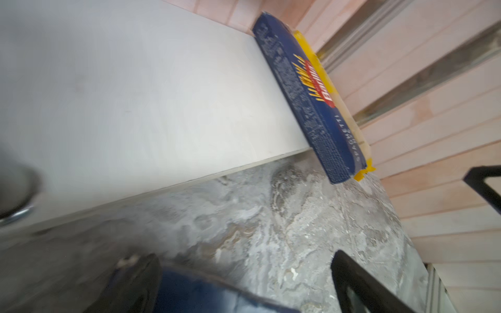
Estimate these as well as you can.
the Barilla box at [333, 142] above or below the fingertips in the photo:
above
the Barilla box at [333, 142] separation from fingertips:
19.1 centimetres
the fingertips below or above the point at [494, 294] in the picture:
above
